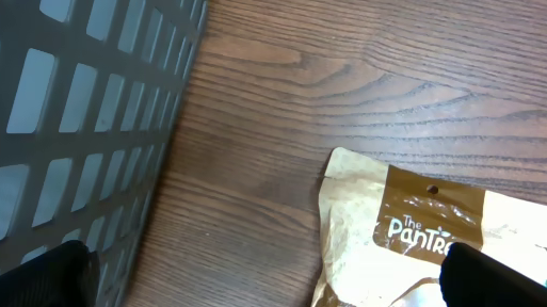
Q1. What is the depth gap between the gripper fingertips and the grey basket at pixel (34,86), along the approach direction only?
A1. Around 3.5 cm

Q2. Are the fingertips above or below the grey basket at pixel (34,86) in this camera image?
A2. Below

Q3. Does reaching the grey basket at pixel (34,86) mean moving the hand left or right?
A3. Left

